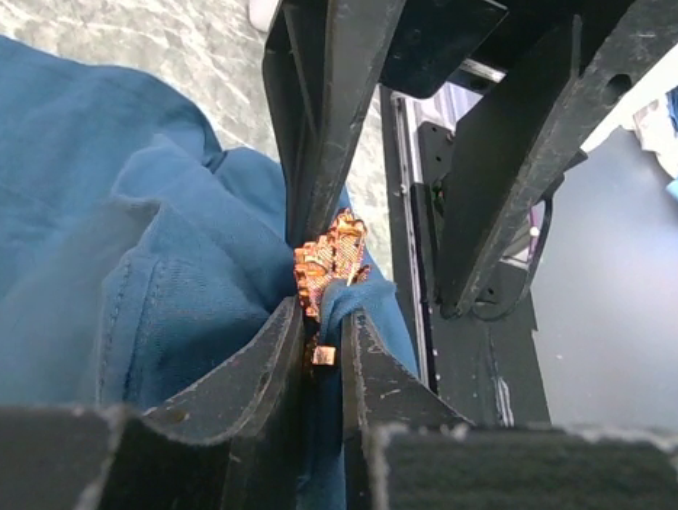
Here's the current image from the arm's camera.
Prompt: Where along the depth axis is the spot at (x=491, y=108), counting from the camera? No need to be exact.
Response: I'd say 18 cm.

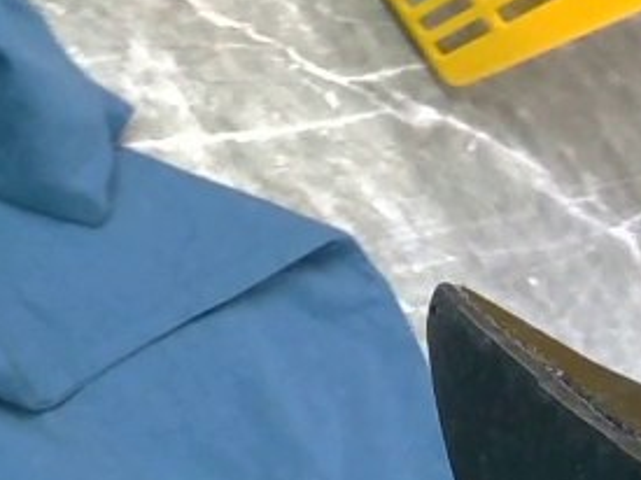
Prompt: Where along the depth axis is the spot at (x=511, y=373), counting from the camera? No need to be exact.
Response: I'd say 12 cm.

